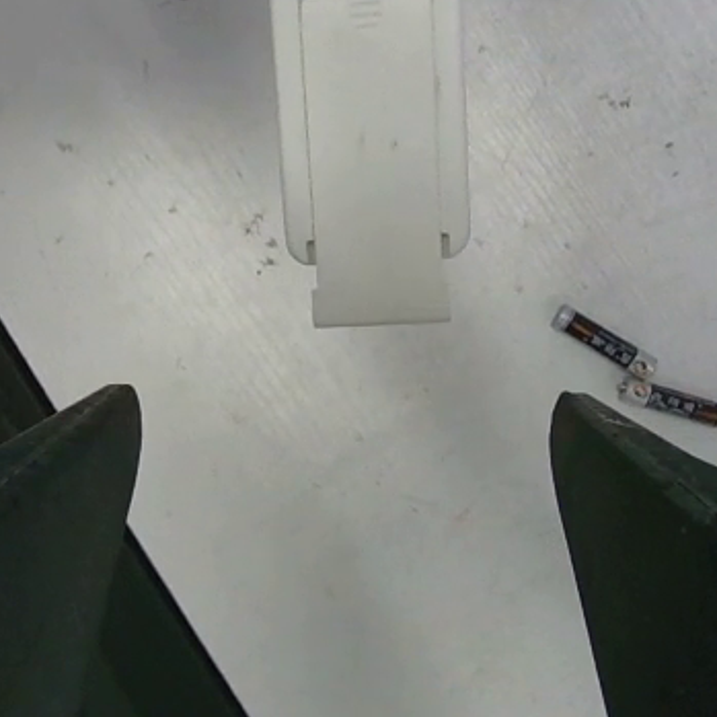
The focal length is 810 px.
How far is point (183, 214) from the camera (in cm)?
33.8
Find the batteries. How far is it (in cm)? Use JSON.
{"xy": [605, 340], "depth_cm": 31.3}
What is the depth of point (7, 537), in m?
0.092
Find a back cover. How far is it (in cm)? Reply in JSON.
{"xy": [383, 259], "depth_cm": 15.2}
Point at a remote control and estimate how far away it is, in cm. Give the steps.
Position in the image: (356, 66)
Edge pixels: (275, 73), (462, 66)
Span in the image = √((462 − 275)² + (73 − 66)²) = 187 px
Actual span ≈ 3.4 cm
Depth = focal length × actual span / span in the image = 810 × 3.4 / 187 = 14.7 cm
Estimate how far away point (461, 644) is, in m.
0.335
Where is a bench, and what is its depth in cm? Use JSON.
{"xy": [116, 187], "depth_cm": 34.0}
